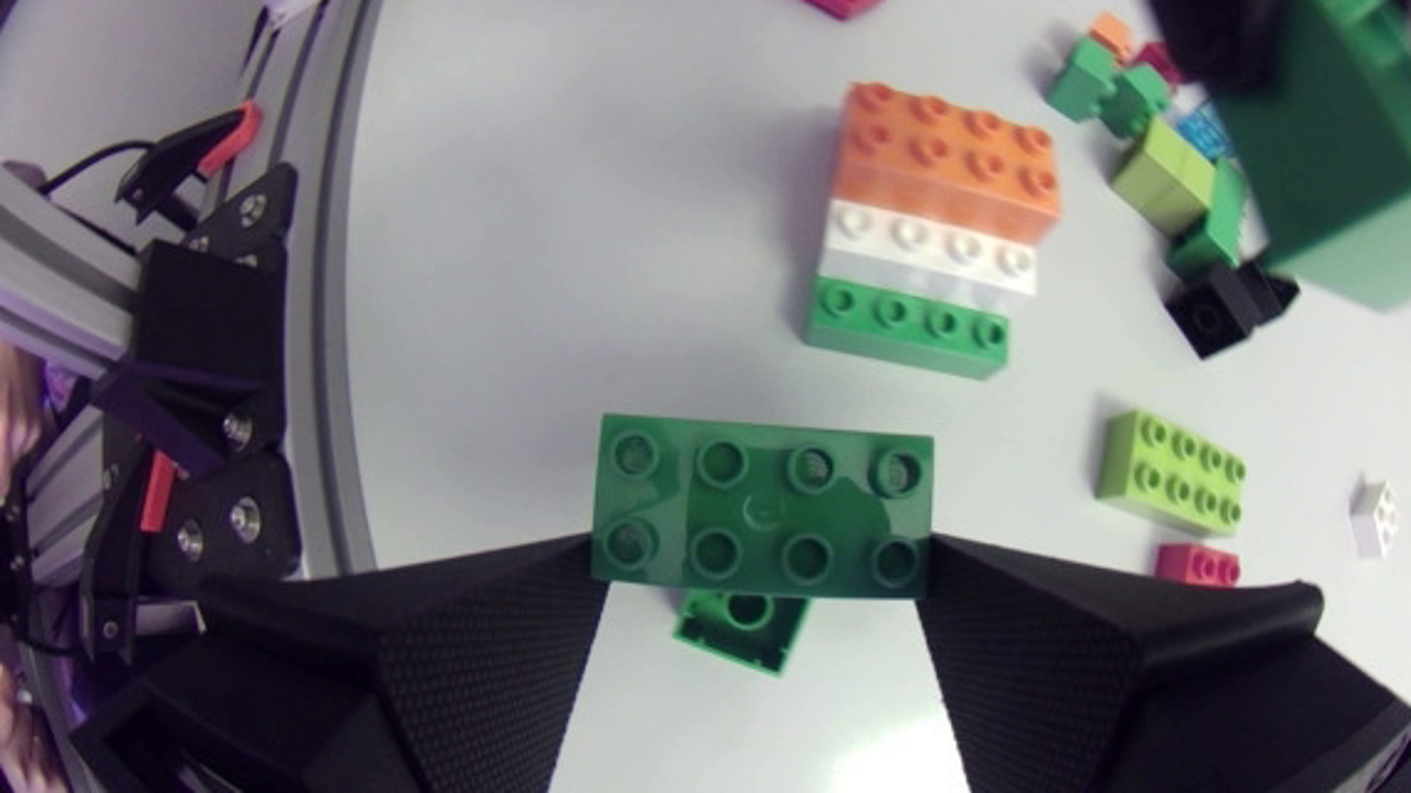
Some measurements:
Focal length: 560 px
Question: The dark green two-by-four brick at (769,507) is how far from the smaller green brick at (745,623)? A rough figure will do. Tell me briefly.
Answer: Straight line: 2 in.

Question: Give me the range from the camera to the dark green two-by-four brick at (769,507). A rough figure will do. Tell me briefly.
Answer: It's about 4 in away.

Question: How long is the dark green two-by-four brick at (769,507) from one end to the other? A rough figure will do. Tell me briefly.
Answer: 3 in.

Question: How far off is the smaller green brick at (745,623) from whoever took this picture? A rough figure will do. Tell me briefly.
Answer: It's roughly 6 in from the lens.

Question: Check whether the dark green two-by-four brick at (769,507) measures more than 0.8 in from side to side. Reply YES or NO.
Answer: YES

